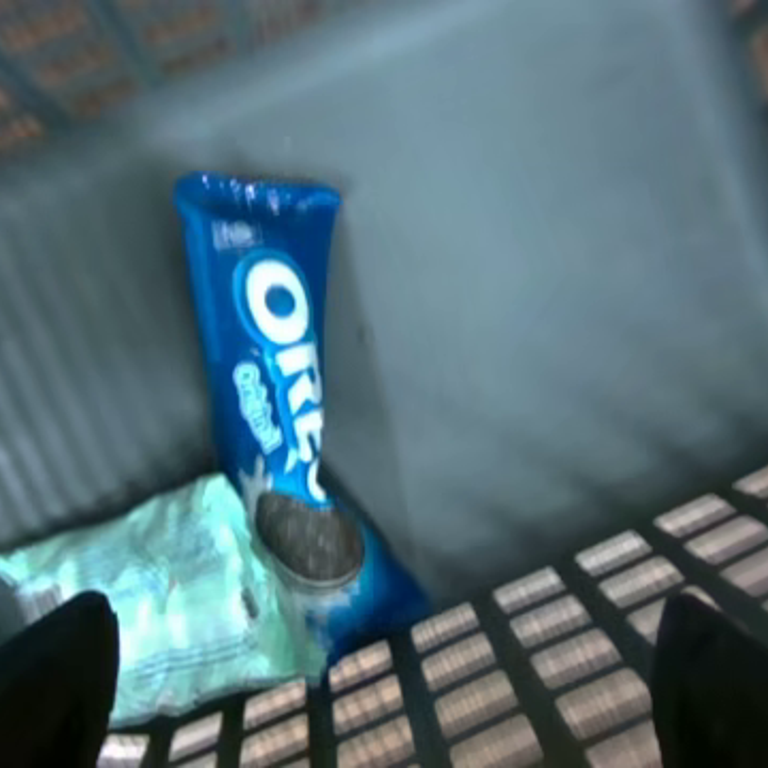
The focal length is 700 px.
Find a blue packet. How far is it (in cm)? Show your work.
Location: (257, 222)
Opposite edges: (247, 179), (349, 649)
Span in pixels = sqrt((349 - 247)^2 + (649 - 179)^2) = 481 px
Real span ≈ 18.1 cm
Distance = focal length * real span / span in pixels = 700 * 18.1 / 481 = 26.3 cm
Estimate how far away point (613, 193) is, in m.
0.282
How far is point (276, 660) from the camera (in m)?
0.237
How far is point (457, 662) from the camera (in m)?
0.247
